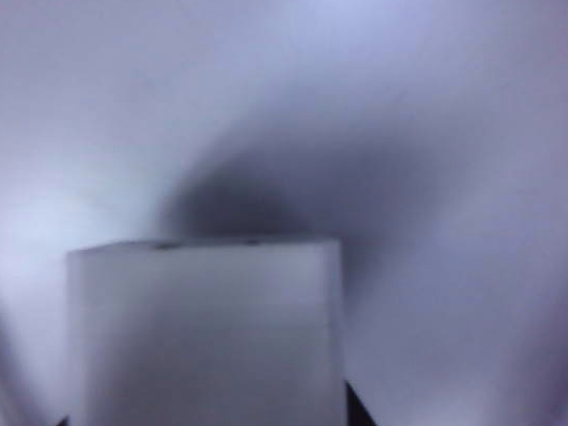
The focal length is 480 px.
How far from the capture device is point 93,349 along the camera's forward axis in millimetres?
71

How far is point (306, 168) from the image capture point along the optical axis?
0.112 metres

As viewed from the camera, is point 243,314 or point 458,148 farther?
point 458,148

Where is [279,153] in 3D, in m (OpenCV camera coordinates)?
(-0.001, -0.014, 0.111)

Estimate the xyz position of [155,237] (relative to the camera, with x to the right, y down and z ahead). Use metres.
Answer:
(-0.032, 0.006, 0.120)

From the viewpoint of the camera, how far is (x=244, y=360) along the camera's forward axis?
0.071 metres

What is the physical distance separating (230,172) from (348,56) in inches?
1.48

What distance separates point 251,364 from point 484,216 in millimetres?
67

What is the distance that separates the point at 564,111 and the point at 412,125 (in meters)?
0.031

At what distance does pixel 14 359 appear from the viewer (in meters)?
0.134

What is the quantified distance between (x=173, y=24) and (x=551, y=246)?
9.8cm

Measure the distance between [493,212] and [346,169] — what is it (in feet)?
0.112

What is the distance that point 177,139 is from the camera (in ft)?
0.371

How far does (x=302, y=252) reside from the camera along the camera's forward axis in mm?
72

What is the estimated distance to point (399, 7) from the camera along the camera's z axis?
102 millimetres

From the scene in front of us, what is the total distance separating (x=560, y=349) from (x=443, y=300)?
0.029 metres

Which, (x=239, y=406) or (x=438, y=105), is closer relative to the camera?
(x=239, y=406)

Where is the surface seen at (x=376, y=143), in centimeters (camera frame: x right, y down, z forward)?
(2.1, -1.6, 10.8)

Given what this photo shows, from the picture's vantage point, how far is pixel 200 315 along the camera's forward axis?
0.071 m

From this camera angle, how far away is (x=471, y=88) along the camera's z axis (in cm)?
10.4

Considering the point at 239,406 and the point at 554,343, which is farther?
the point at 554,343
